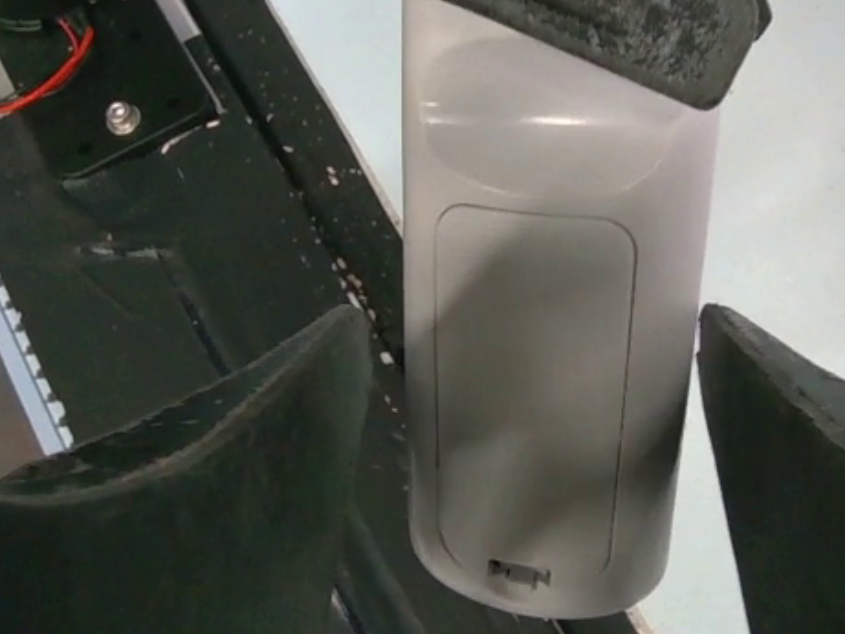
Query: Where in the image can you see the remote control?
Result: (x=558, y=160)
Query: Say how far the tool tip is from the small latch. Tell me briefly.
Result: The gap between the jaw tips and the small latch is about 46 millimeters.
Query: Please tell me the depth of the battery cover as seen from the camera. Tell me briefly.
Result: The battery cover is at a depth of 111 millimeters.
